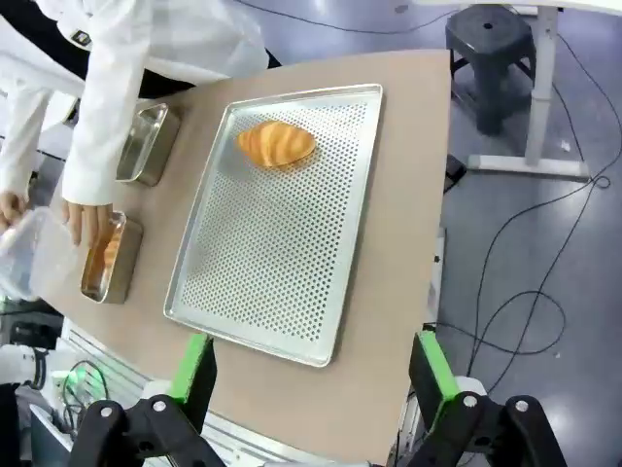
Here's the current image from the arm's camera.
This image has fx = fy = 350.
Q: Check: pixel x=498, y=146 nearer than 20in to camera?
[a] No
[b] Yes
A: a
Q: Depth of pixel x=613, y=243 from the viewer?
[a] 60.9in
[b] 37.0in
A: b
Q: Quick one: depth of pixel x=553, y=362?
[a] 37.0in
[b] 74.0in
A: a
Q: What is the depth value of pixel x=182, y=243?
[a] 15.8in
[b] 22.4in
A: b
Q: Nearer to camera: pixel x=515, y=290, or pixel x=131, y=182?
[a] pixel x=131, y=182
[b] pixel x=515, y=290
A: a
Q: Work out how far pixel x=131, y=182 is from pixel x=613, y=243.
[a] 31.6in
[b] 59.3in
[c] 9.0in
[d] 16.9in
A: b
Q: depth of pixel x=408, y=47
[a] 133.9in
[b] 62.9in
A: b
